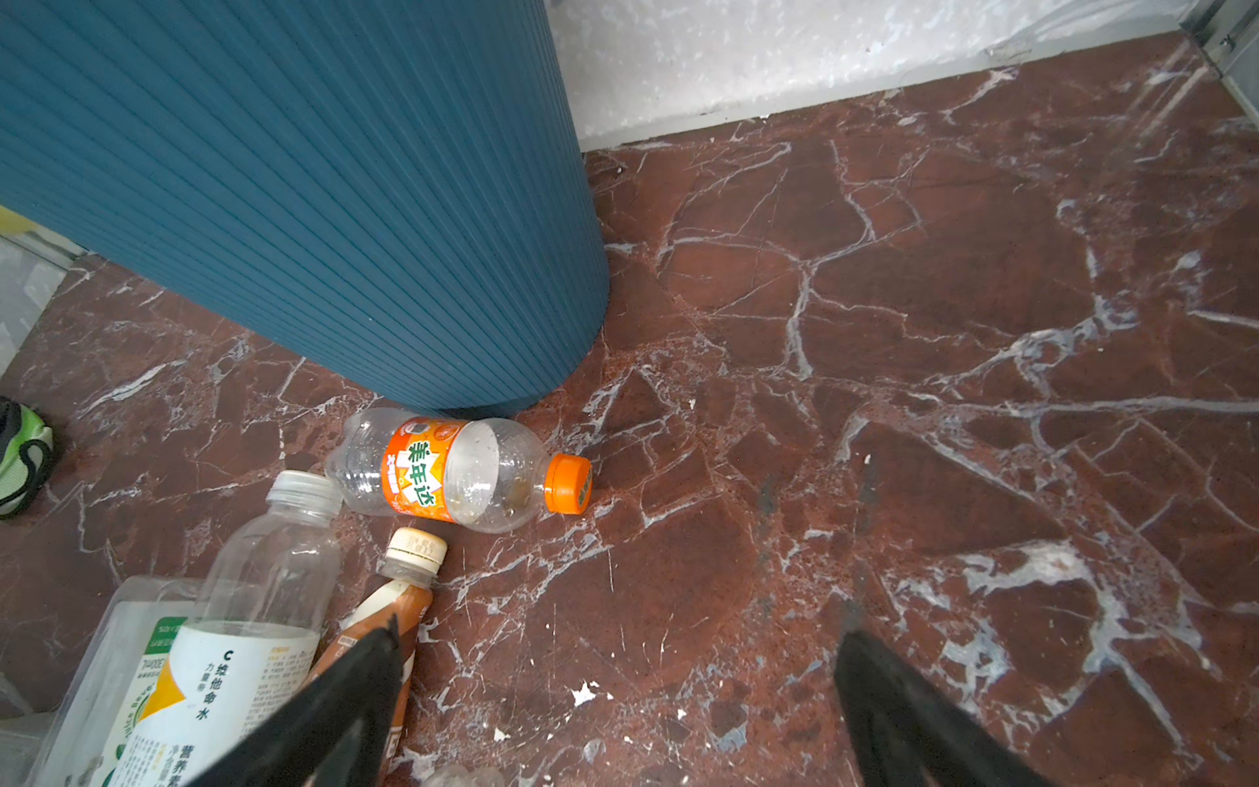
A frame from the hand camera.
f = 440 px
Query: Assuming the camera doesn't move, which way should the brown bottle seen at (417, 550) be pushed sideways so it sits in the horizontal centre of the image? Return JSON.
Result: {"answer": "right"}
Query: Which side of the image would the green-printed label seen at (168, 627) move toward on its way to the brown bottle seen at (417, 550), the left or the right? Return JSON.
Result: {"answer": "right"}
Query: To reach the green-printed label, does the orange-label bottle seen at (413, 465) need to go left or right, judging by the image? Return JSON.
Result: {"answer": "left"}
